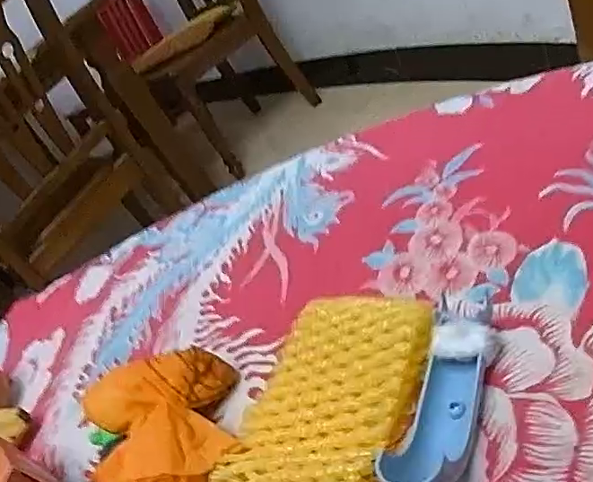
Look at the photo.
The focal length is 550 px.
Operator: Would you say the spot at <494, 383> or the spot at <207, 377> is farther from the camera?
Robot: the spot at <207, 377>
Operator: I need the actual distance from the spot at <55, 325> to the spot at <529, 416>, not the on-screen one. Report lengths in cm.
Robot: ~32.7 cm
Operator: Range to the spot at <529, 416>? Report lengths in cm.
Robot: ~14.6 cm
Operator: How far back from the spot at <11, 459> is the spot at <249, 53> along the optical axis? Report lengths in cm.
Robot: ~182.7 cm
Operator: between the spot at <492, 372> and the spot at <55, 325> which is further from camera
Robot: the spot at <55, 325>
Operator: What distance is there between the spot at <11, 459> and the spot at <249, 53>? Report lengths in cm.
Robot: ~199.6 cm
